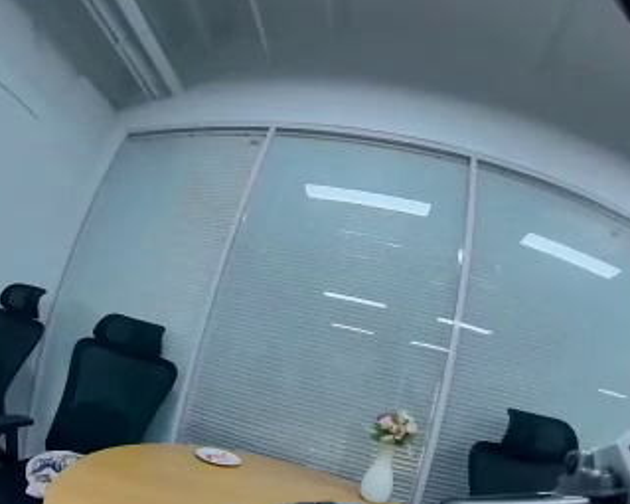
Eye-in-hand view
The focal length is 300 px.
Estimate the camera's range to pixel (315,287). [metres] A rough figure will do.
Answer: About 1.29 metres from the camera.
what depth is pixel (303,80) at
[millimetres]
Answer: It's 1879 millimetres away.
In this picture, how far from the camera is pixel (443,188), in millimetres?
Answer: 1442 millimetres or so.
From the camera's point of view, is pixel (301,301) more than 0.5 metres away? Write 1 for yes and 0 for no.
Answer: 1
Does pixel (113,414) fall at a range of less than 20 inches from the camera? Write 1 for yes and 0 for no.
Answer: 0
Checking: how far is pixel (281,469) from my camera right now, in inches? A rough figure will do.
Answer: About 33 inches from the camera.
